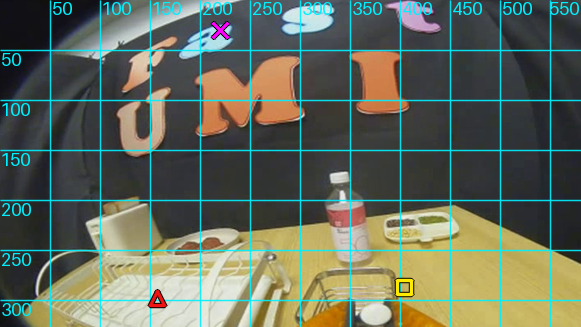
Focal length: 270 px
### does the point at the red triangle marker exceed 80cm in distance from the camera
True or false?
false

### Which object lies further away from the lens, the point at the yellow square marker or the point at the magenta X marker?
The point at the magenta X marker is the more distant one.

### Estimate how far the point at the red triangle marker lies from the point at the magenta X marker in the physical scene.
About 84.6cm, straight-line.

